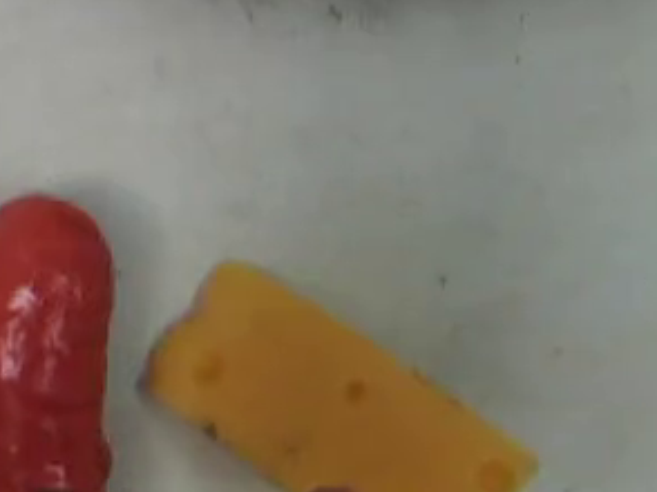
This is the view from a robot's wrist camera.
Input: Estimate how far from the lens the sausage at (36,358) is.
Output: It's about 18.0 cm away.
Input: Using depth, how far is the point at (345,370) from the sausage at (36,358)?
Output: It's about 6.0 cm.
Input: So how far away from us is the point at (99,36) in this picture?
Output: It's roughly 20.0 cm from the lens.
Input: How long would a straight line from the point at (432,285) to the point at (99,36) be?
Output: It's about 9.4 cm.
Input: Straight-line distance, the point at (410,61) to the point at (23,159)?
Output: Around 8.6 cm, point to point.
